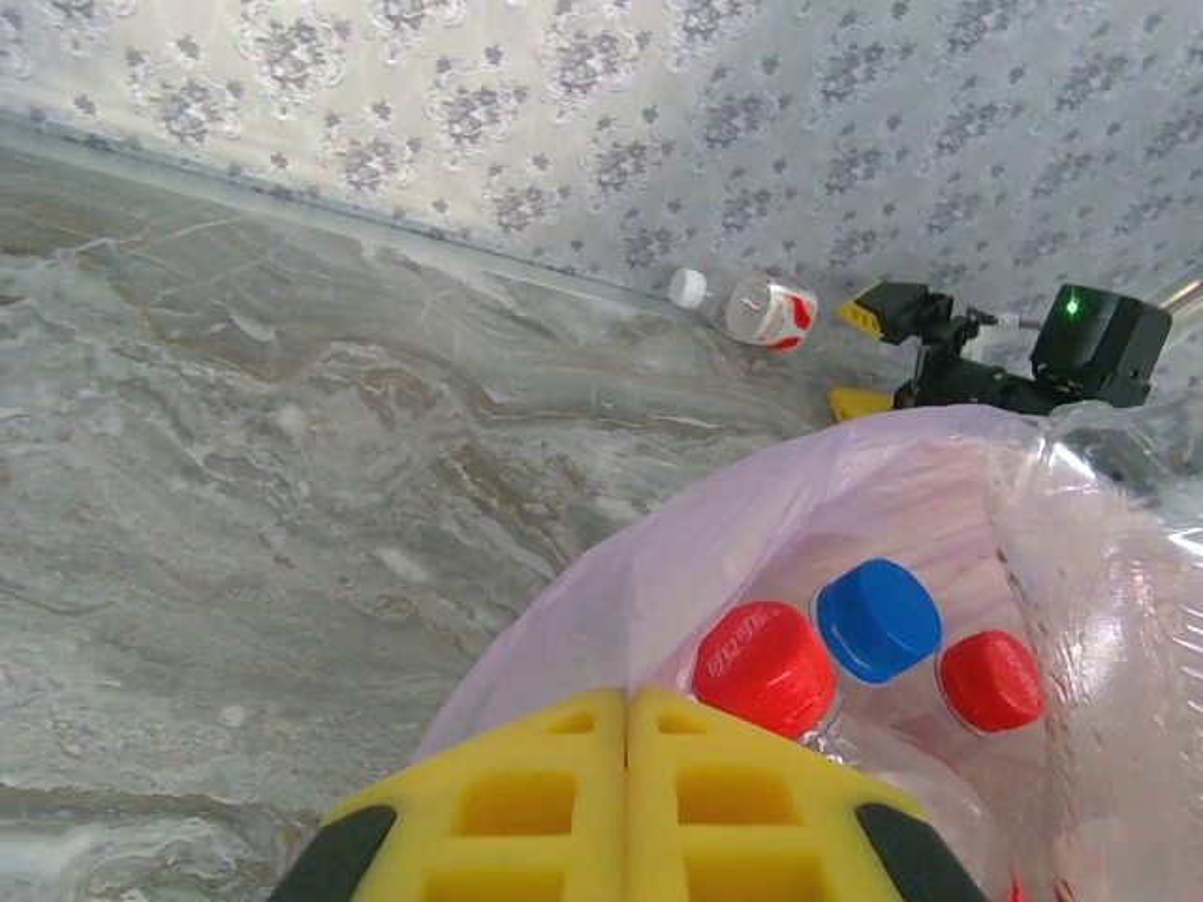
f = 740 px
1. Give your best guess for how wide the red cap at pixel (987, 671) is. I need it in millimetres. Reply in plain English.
Probably around 22 millimeters.
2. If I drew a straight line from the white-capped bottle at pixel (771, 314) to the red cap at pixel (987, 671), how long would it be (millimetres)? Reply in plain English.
Estimated: 505 millimeters.
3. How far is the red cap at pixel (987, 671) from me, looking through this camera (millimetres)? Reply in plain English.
Its depth is about 171 millimeters.
